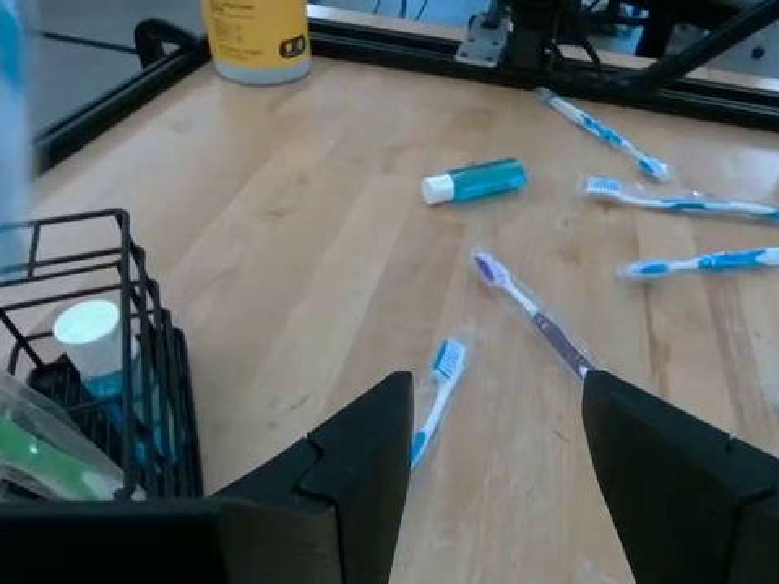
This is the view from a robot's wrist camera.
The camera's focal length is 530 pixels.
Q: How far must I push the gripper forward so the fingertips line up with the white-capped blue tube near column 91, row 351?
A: 3.0 in
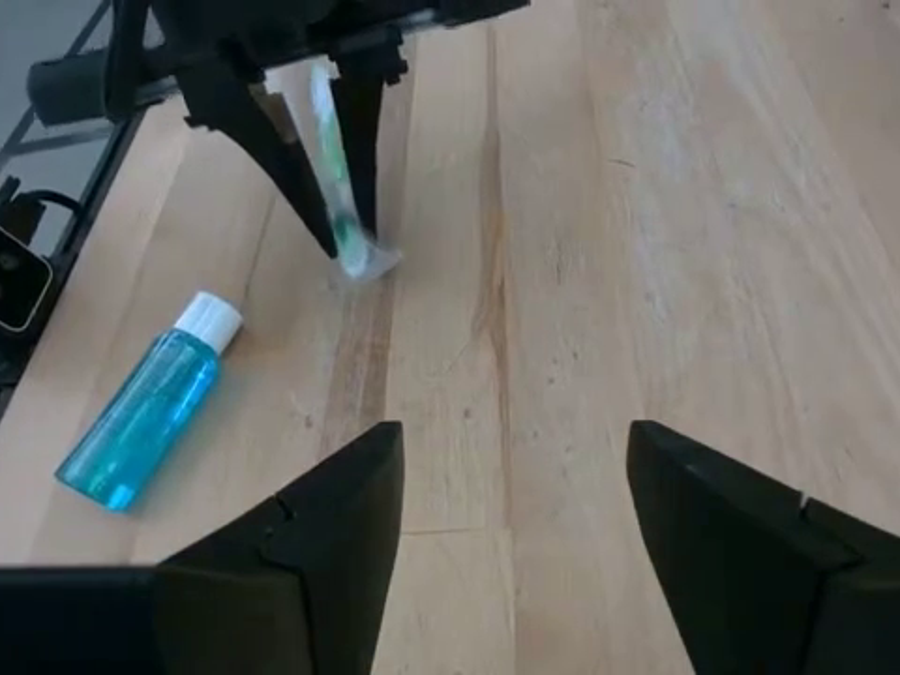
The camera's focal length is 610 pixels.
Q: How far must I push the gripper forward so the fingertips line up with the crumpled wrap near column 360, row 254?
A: 6.4 in
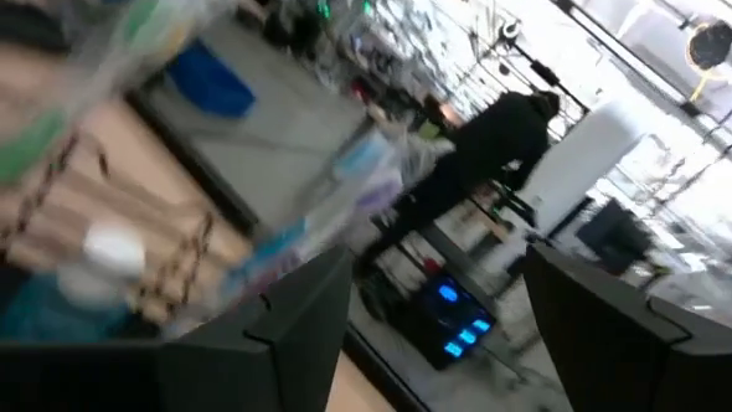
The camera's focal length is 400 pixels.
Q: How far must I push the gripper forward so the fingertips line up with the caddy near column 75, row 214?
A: 6.6 in
